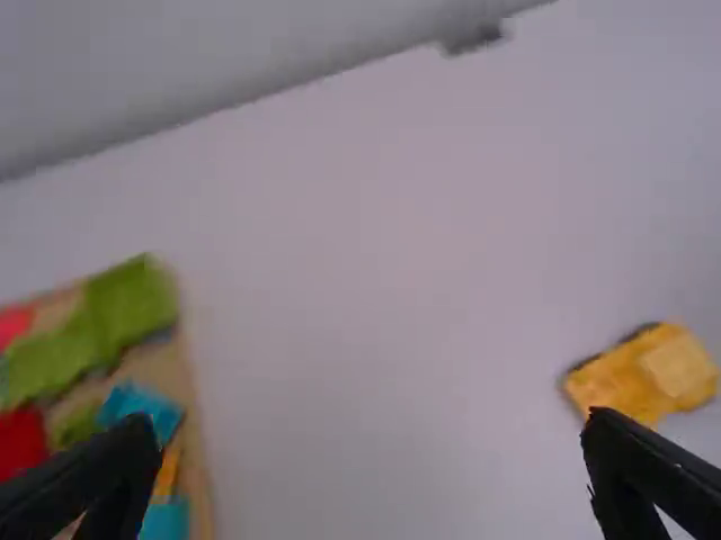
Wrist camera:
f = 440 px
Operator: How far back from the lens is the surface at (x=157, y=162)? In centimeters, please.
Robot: 45.7 centimeters.
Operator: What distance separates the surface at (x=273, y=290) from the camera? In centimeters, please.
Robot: 39.0 centimeters.
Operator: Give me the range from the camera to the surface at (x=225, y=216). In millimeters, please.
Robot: 423 millimeters.
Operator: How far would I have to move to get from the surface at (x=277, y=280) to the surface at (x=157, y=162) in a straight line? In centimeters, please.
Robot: 19.7 centimeters.
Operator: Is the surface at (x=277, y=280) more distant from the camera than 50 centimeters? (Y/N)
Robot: N.
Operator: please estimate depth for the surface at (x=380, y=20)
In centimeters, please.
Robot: 45.7 centimeters.
